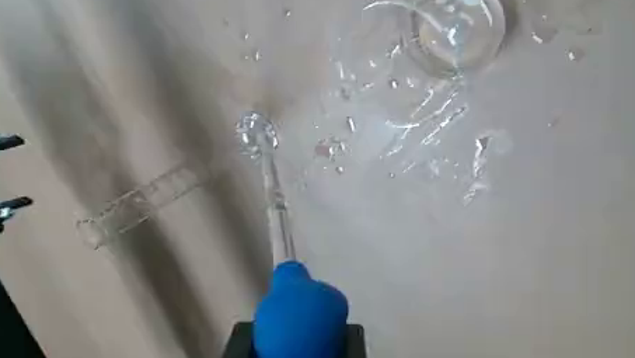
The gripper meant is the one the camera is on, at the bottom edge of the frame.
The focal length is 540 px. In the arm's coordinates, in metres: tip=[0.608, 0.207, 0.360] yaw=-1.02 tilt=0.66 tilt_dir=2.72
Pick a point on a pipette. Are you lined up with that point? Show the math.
Pipette: at (282, 282)
Going straight down, the gripper lands at: (568, 51)
Error right in the image ≈ -0.007 m
Error up in the image ≈ 0.019 m, ignoring height (the point only appears below the landing spot because of the viewpoint)
Image right, in the arm's axes = (cos(yaw), sin(yaw)) = (cos(-1.02), sin(-1.02)) = (0.523, -0.852)
Image up, in the arm's axes = (-sin(yaw), cos(yaw)) = (0.852, 0.523)
Move = error right * image right + error up * image up = -0.007 * (0.523, -0.852) + 0.019 * (0.852, 0.523) = (0.013, 0.016) m
New position = tip + move = (0.608, 0.207) + (0.013, 0.016) = (0.621, 0.223) m
Length of the move = sqrt(0.013^2 + 0.016^2) = 0.021 m
Lined up (within 0.02 m)? 0.021 >= 0.02, so no
